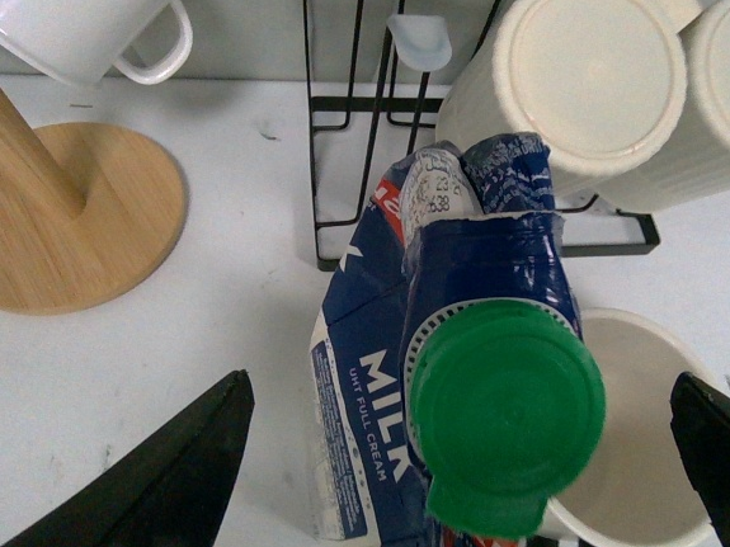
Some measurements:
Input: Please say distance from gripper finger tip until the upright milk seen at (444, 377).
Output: 33 millimetres
